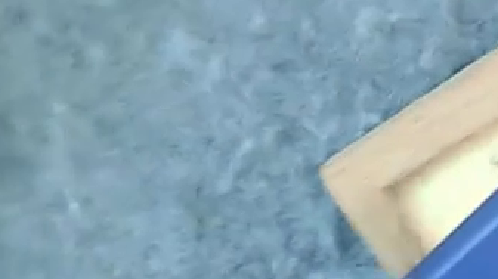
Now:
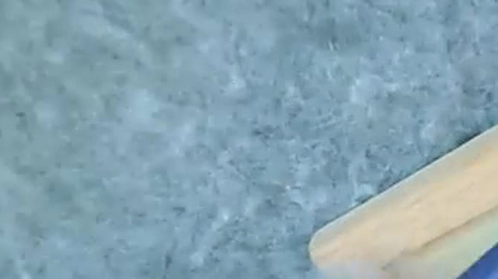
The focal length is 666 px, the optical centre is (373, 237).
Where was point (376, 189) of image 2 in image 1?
[381, 117]
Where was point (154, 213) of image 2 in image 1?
[186, 144]
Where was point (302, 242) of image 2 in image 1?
[315, 171]
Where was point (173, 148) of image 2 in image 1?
[204, 83]
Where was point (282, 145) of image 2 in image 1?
[299, 77]
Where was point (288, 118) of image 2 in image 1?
[304, 52]
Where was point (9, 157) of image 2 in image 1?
[64, 92]
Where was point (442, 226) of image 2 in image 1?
[441, 144]
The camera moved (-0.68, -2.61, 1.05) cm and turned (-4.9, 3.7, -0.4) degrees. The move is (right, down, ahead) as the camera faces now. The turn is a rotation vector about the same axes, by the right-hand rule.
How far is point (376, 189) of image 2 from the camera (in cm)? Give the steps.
In image 1: (381, 117)
Lens distortion: small
Corrected for the turn = (381, 117) rotated by (4.9, -3.7, 0.4) degrees = (339, 57)
Parallax in y = 57 − 189 = -132 px
Pixels from centre = 57 − 237 = -180 px
Depth = (focal length × move down − pixels from centre × move ahead) ÷ parallax = (666 × (-2.61) − (-180) × 1.05) ÷ (-132) = (-1738.26 − (-189)) ÷ (-132) = -1549.26 ÷ (-132) = 11.7 cm
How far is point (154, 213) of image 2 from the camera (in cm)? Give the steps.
In image 1: (186, 144)
Lens distortion: small
Corrected for the turn = (186, 144) rotated by (4.9, -3.7, 0.4) degrees = (136, 81)
Parallax in y = 81 − 213 = -132 px
Pixels from centre = 81 − 237 = -156 px
Depth = (focal length × move down − pixels from centre × move ahead) ÷ parallax = (666 × (-2.61) − (-156) × 1.05) ÷ (-132) = (-1738.26 − (-163.8)) ÷ (-132) = -1574.46 ÷ (-132) = 11.9 cm
